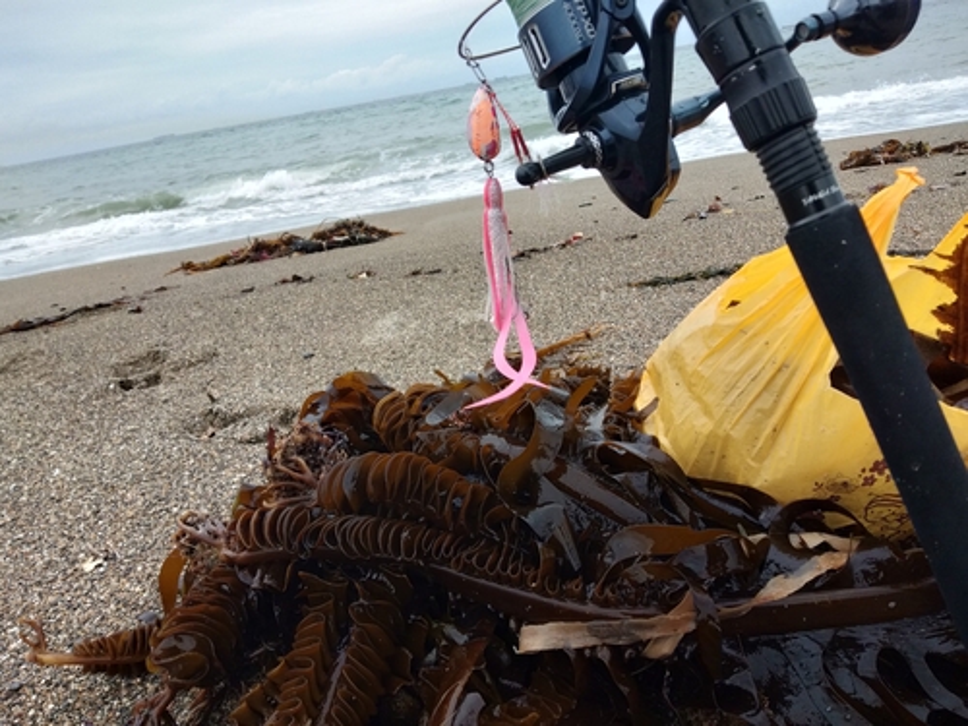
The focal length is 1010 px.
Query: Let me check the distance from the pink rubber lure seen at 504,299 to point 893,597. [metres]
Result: That's roughly 0.215 metres.
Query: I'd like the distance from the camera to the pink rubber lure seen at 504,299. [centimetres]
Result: Around 44.4 centimetres.
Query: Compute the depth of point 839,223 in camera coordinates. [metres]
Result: The depth is 0.381 metres.
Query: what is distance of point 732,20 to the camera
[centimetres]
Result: Around 38.8 centimetres.
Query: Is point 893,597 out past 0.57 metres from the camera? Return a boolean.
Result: false
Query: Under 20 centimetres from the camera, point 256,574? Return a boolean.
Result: false
